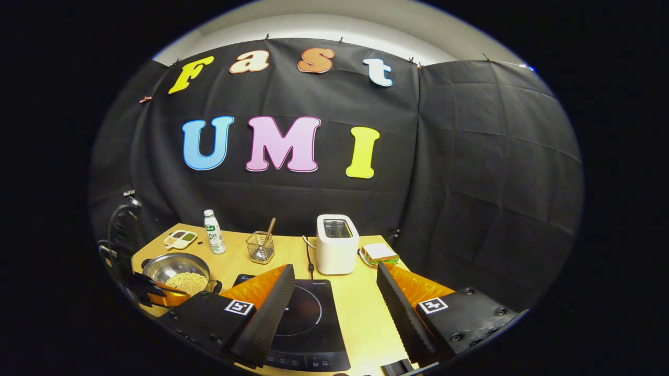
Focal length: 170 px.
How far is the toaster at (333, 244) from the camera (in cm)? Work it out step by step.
Physical span ≈ 12.5 cm
Endpoints: (316, 244), (358, 245)
Apparent span = √((358 - 316)² + (245 - 244)²) = 42 px
Depth = focal length · physical span / apparent span = 170 · 12.5 / 42 = 50.6 cm
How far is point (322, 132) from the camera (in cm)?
81.4
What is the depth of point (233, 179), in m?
0.769
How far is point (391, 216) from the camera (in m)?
1.038
